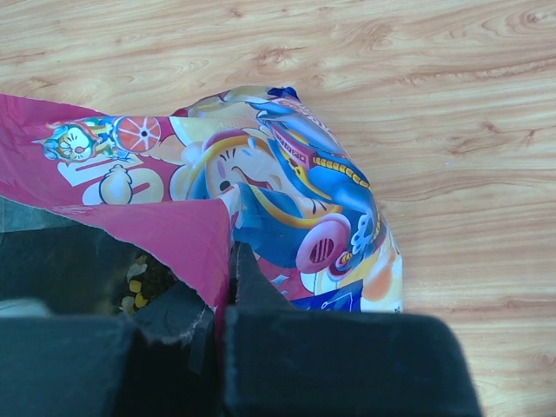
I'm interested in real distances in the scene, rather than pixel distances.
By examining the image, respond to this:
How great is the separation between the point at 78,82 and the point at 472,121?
459 mm

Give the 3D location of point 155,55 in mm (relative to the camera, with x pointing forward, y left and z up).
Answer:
(438, 150, 187)

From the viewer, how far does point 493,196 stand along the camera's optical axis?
1.335 feet

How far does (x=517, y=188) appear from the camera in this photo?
0.41m

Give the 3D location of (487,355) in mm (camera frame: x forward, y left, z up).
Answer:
(395, -210, -148)

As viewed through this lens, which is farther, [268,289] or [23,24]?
[23,24]

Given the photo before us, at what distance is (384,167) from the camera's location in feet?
1.36

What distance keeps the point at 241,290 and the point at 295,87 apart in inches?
14.59

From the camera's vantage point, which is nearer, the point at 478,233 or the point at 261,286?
the point at 261,286

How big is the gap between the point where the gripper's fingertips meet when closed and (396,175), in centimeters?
30.8

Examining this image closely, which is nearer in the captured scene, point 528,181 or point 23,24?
point 528,181

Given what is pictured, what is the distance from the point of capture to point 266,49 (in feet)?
1.42

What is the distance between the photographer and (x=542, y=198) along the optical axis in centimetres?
40.4

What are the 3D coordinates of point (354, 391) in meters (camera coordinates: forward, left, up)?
(0.031, -0.006, -0.015)

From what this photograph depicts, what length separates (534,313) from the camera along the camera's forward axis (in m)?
0.40

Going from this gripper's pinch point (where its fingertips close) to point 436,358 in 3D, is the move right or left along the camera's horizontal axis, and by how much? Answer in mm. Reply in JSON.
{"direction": "right", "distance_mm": 34}

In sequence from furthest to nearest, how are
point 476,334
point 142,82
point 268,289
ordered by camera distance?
point 142,82 > point 476,334 > point 268,289

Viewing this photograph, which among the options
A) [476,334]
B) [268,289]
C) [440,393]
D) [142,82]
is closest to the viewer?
[440,393]

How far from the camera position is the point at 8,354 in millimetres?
31

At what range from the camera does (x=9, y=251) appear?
0.14 meters

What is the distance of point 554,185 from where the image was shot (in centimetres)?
40.5

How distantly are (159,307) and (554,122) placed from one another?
46.5cm

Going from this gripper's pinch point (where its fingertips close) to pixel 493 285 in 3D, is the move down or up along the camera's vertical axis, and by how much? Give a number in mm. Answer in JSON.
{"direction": "down", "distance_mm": 61}

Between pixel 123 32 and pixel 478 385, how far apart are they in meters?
0.56

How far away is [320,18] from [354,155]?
0.541 ft

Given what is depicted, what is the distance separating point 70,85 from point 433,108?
0.43m

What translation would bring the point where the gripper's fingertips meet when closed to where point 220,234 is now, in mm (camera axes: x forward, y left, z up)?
(-35, -3, 9)
